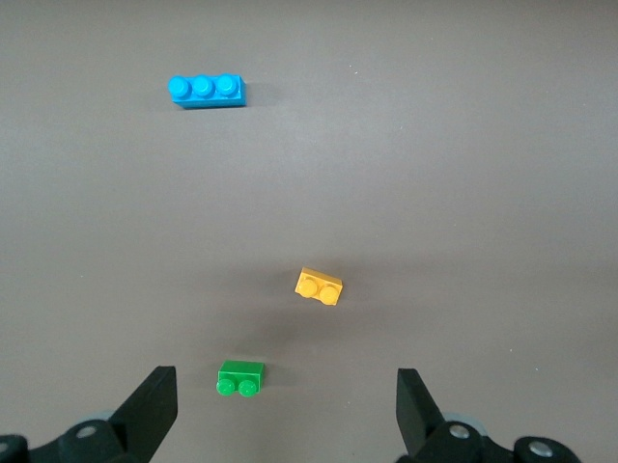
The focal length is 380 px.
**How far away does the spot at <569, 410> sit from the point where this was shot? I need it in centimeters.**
59 centimeters.

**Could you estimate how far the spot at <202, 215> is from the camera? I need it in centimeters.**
56 centimeters.

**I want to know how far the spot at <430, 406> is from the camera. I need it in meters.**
0.12 meters.

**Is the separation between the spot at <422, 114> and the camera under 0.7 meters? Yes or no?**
Yes.

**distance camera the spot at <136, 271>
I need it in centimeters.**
57 centimeters.

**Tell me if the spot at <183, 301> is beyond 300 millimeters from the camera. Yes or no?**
Yes.

